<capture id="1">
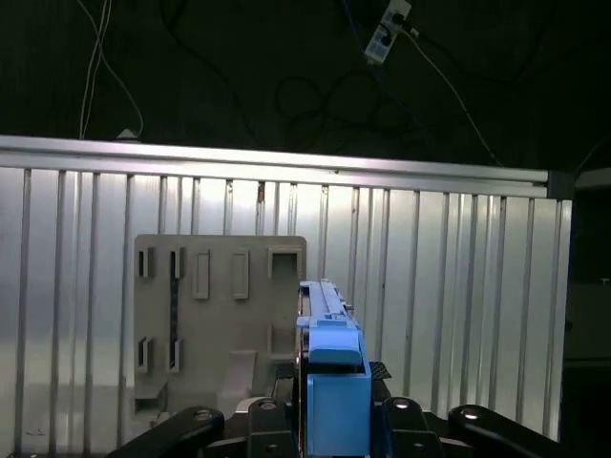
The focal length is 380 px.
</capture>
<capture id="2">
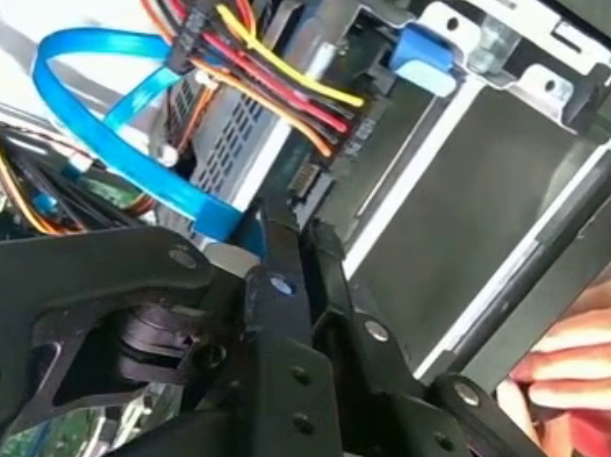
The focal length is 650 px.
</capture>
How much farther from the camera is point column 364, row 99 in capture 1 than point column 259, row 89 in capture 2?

1.16 metres

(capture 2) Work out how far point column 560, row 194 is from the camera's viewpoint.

approx. 0.19 metres

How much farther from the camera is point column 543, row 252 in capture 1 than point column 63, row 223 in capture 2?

0.22 metres

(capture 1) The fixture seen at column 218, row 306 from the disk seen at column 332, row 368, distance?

approx. 0.36 metres

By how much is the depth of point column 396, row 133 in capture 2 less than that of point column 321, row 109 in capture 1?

1.13 metres

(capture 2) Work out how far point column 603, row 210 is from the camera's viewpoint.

approx. 0.19 metres

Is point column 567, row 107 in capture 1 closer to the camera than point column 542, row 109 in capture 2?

no

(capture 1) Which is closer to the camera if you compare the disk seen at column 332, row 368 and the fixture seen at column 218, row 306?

the disk

